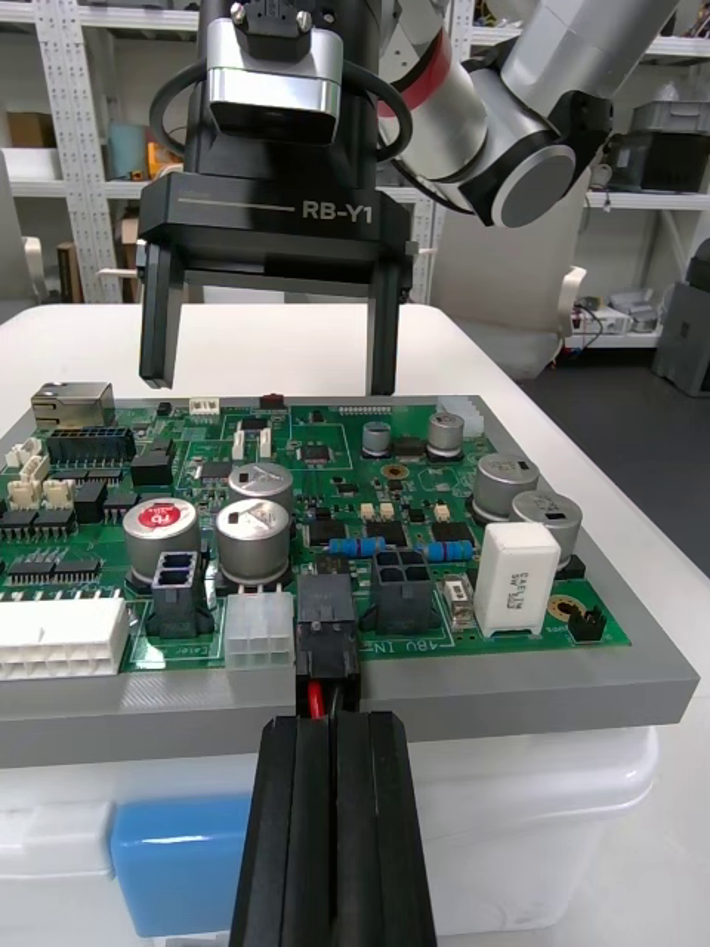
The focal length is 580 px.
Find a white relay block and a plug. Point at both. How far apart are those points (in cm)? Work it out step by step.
White relay block: at (511, 576), depth ≈ 12.4 cm
Plug: at (326, 623), depth ≈ 11.7 cm
Offset across the image ≈ 4.0 cm
Depth offset = 12.4 − 11.7 = 0.7 cm
Total distance = √(offset across the image² + depth offset²) = √(4.0² + 0.7²) = 4.1 cm
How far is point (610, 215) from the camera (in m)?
3.339
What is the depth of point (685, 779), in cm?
26.9
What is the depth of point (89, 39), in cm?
234.4
